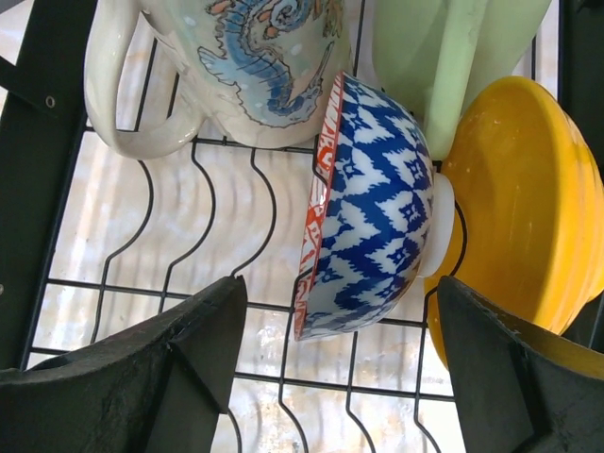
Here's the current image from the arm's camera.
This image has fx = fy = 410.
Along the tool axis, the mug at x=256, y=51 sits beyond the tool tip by 7 cm.
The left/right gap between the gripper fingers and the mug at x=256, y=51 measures 3 cm left.
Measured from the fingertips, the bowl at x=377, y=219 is 3 cm away.
